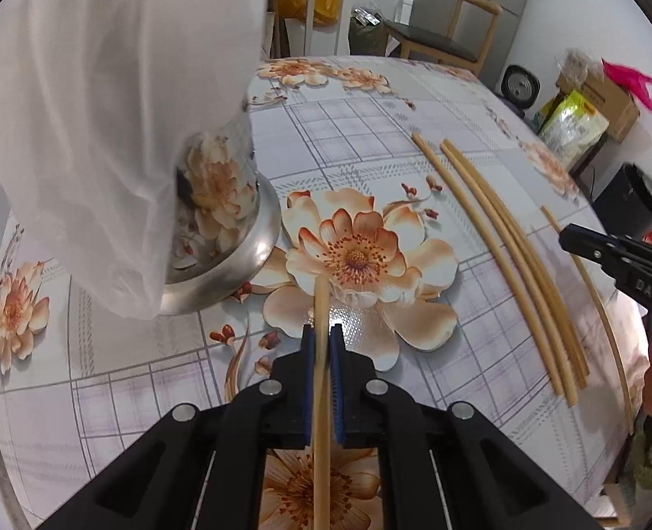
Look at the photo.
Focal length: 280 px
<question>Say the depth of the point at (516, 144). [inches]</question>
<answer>10.1 in.</answer>
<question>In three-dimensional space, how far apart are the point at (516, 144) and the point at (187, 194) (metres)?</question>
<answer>0.355 m.</answer>
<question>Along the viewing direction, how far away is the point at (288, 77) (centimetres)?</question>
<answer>26.0 cm.</answer>
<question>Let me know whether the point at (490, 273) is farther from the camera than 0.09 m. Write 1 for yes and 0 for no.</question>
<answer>1</answer>
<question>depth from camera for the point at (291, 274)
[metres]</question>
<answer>0.147 m.</answer>
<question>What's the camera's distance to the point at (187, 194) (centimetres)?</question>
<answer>9.0 cm.</answer>
